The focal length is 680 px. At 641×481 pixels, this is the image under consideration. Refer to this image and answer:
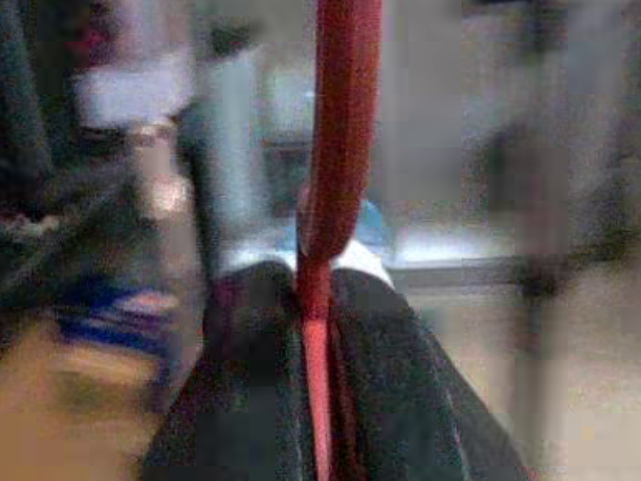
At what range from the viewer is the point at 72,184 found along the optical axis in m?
0.81

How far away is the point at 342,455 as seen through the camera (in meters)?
0.07

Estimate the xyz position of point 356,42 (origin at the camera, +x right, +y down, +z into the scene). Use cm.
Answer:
(0.3, -1.8, 6.0)

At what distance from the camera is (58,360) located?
834 millimetres

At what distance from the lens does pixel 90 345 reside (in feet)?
2.82

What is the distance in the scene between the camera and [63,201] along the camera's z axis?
2.579 feet

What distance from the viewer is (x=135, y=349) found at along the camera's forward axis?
2.833 ft

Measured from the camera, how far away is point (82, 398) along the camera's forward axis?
0.85 m

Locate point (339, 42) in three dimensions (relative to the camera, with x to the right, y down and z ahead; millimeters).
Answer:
(2, -18, 60)

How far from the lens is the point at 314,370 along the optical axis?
76 mm

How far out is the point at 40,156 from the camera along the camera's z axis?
30.13 inches

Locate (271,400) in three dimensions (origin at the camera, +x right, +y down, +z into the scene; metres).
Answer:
(-0.005, 0.015, 0.065)
